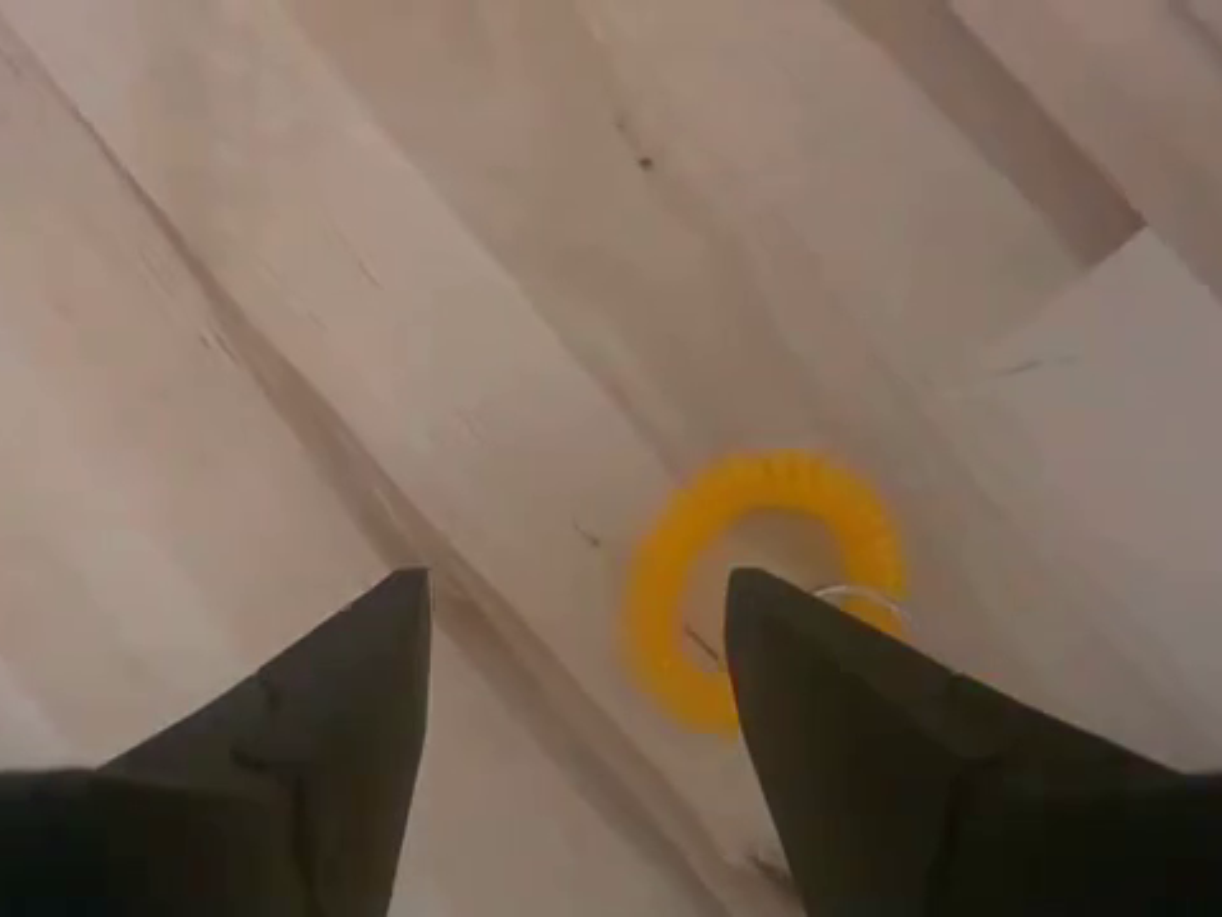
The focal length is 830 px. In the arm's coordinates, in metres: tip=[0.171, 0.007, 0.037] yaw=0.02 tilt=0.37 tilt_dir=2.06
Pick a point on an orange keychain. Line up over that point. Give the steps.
Orange keychain: pixel (660, 584)
Going straight down, the gripper lands at: (611, 545)
Error right in the picture ≈ 0.011 m
Error up in the picture ≈ -0.007 m
Picture right, in the arm's axes = (cos(yaw), sin(yaw)) = (cos(0.02), sin(0.02)) = (1.000, 0.020)
Picture up, in the arm's axes = (-sin(yaw), cos(yaw)) = (-0.020, 1.000)
Move = error right · picture right + error up · picture up = 0.011 · (1.000, 0.020) + (-0.007) · (-0.020, 1.000) = (0.011, -0.007) m
Goal = tip + move = (0.171, 0.007) + (0.011, -0.007) = (0.182, 0.000) m
Length of the move = √(0.011² + (-0.007)²) = 0.013 m
Lined up before the move (within 0.02 m)? 0.013 < 0.02, so yes
